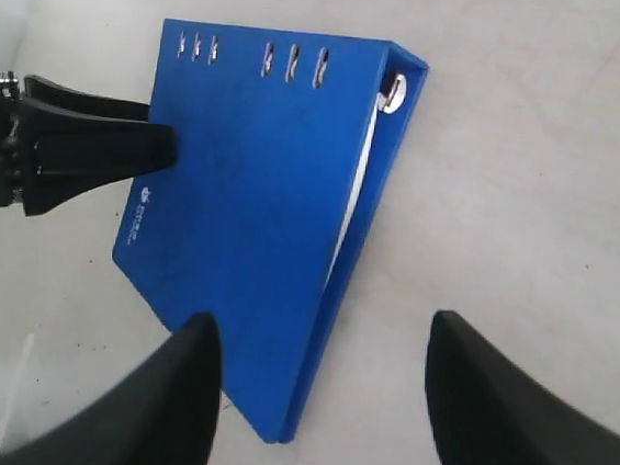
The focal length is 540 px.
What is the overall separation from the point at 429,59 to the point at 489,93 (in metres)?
0.032

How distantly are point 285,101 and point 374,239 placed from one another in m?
0.067

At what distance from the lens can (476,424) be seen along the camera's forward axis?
0.274 feet

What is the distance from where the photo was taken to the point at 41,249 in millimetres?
486

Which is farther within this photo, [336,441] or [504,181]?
[336,441]

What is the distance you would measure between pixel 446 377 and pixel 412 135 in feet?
0.378

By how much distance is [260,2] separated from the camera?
292mm

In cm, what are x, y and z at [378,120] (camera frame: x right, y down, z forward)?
(2.4, -4.0, 19.2)

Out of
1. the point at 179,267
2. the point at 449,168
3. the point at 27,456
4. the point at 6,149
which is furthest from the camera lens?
the point at 179,267

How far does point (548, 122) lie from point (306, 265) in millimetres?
92

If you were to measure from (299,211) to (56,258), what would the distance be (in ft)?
1.061

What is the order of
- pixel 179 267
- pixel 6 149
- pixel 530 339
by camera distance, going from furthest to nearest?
1. pixel 179 267
2. pixel 6 149
3. pixel 530 339

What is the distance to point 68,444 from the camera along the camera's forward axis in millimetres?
71

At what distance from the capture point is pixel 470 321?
0.537 feet

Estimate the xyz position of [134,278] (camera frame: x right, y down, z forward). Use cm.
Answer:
(-9.6, 2.5, 30.2)

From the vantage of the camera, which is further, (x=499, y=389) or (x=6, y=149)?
(x=6, y=149)

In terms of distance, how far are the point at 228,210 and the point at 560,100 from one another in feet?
0.455

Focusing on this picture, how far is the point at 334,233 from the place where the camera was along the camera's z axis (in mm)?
187

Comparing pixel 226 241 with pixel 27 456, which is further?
pixel 226 241

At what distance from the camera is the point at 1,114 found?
225mm

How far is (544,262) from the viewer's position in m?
0.150

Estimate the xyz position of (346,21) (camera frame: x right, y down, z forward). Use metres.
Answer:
(0.016, -0.093, 0.235)

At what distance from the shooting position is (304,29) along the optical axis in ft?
0.845
